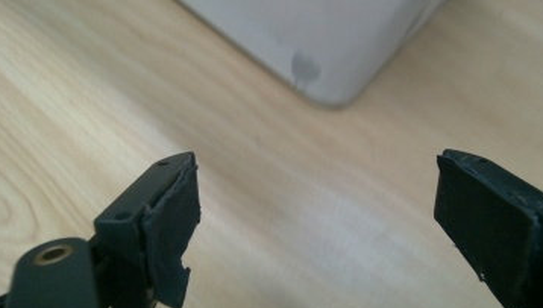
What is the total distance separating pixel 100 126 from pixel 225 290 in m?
0.103

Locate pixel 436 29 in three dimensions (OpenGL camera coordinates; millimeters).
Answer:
(139, 105, -266)

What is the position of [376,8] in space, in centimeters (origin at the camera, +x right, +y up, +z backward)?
(4.7, 6.4, -14.1)

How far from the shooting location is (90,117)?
0.574 feet

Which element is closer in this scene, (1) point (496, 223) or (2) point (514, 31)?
(1) point (496, 223)

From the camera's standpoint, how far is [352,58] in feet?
0.545

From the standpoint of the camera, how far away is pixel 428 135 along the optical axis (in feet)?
0.688

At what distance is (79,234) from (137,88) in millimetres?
83

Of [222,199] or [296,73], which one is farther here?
[296,73]

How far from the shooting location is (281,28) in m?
0.179

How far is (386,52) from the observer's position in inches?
6.79

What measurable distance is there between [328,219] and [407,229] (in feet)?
0.147

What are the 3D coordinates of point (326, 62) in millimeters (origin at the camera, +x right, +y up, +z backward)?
(30, 49, -175)

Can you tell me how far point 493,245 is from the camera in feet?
0.229

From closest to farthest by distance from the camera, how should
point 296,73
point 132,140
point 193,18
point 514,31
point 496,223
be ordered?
point 496,223 < point 132,140 < point 296,73 < point 193,18 < point 514,31

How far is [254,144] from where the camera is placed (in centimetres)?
18.4

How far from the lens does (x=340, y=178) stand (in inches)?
7.21

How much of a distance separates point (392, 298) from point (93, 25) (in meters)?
0.228

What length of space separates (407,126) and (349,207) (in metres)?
0.074

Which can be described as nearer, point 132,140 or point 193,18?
point 132,140

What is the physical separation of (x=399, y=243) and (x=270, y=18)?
0.140 metres

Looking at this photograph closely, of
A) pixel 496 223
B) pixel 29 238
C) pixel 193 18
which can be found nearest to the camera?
pixel 496 223

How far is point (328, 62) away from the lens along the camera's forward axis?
175 millimetres
